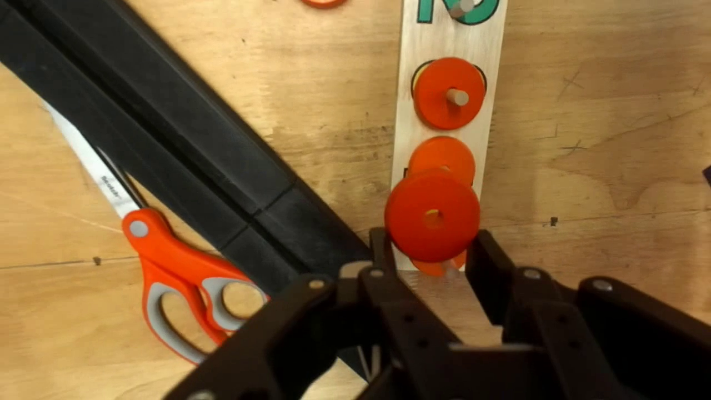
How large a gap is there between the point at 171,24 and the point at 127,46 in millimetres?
28

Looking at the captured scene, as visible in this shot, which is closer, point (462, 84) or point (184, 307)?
point (462, 84)

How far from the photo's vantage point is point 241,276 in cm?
25.5

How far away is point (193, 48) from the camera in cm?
22.2

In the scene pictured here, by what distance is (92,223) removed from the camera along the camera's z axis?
9.87 inches

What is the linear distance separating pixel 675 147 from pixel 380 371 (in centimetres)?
24.9

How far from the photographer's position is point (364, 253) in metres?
0.248

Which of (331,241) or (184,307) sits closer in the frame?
(331,241)

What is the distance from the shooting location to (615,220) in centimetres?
26.0

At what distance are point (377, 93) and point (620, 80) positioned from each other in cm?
13.9

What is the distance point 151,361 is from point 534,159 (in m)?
0.286

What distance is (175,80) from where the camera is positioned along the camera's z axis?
0.685ft

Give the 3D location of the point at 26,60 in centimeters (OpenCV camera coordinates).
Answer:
(-16.3, -7.0, 20.1)

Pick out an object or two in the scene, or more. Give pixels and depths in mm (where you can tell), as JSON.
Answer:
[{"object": "wooden peg board", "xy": [407, 128], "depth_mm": 226}, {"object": "orange ring", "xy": [431, 239]}, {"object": "black bar", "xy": [222, 171], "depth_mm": 226}]

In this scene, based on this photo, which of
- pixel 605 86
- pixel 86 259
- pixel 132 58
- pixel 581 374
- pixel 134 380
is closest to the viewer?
pixel 581 374

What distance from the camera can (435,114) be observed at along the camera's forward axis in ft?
0.702

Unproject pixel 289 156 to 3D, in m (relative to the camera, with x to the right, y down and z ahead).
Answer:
(-0.040, -0.027, 0.241)

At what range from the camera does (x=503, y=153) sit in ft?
0.804
